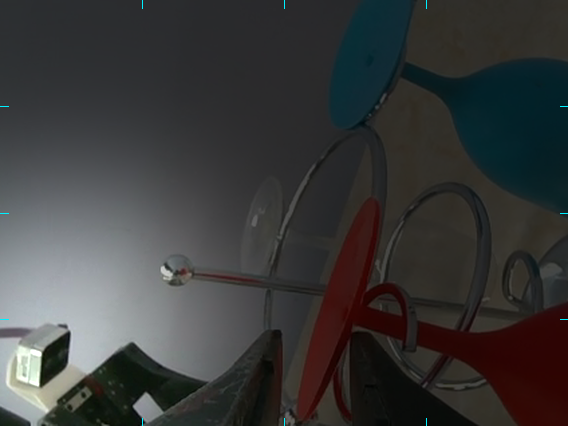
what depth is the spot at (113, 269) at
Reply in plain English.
It's 78.5 cm away.
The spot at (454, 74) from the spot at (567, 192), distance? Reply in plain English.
Straight line: 35.1 cm.
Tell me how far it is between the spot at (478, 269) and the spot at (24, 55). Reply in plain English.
Estimated: 64.3 cm.
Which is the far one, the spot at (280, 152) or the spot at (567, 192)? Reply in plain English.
The farther one is the spot at (280, 152).
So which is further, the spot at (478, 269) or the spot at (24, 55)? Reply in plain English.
The spot at (24, 55) is more distant.
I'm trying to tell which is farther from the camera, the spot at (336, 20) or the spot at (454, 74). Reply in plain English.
Probably the spot at (336, 20).
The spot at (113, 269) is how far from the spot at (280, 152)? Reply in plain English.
About 30.0 cm apart.
